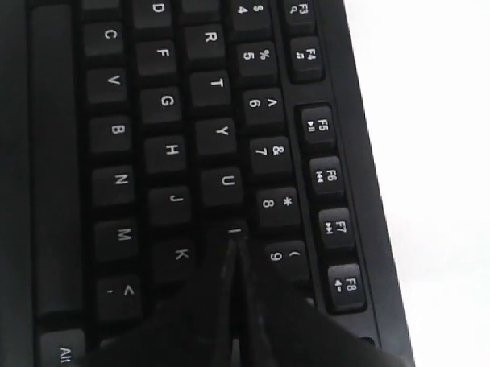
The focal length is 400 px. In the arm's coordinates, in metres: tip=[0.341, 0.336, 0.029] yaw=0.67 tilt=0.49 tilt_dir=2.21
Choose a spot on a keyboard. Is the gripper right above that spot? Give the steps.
Keyboard: at (152, 126)
Spot straight below the gripper: (234, 281)
Gap right in the picture ≈ -0.031 m
Gap up in the picture ≈ 0.054 m
Picture right, in the arm's axes = (cos(yaw), sin(yaw)) = (cos(0.67), sin(0.67)) = (0.784, 0.621)
Picture up, in the arm's axes = (-sin(yaw), cos(yaw)) = (-0.621, 0.784)
Move = gap right · picture right + gap up · picture up = -0.031 · (0.784, 0.621) + 0.054 · (-0.621, 0.784) = (-0.058, 0.023) m
Goal = tip + move = (0.341, 0.336) + (-0.058, 0.023) = (0.283, 0.359) m
Length of the move = √((-0.058)² + 0.023²) = 0.062 m
Lined up (within 0.02 m)? 0.062 ≥ 0.02, so no
